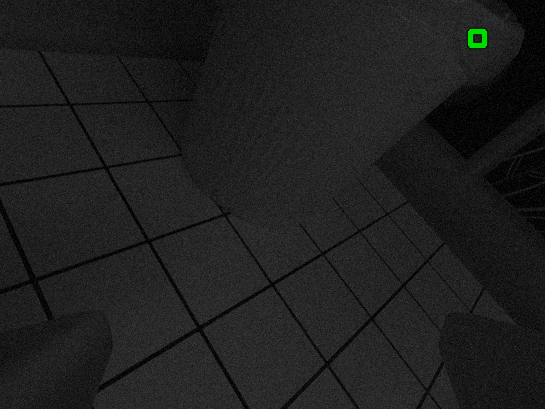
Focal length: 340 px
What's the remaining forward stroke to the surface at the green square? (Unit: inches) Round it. 8 inches
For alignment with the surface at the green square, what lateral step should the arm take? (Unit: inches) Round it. Right: 6 inches
